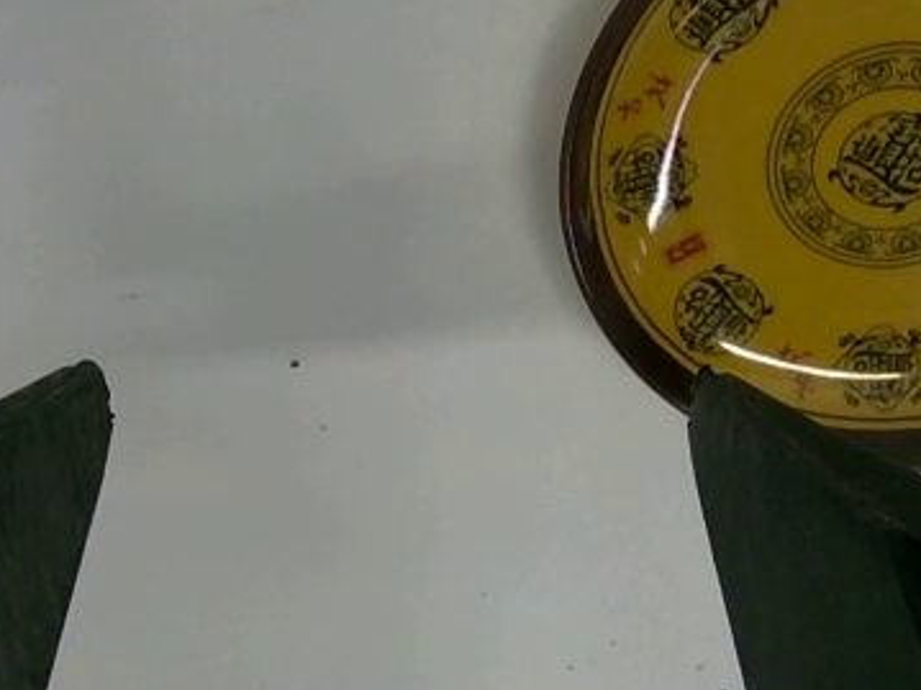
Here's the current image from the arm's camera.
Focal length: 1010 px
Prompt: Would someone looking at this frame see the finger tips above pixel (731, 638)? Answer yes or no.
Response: Yes.

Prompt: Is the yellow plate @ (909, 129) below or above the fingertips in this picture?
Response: Above.

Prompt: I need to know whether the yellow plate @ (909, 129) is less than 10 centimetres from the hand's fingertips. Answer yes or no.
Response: No.

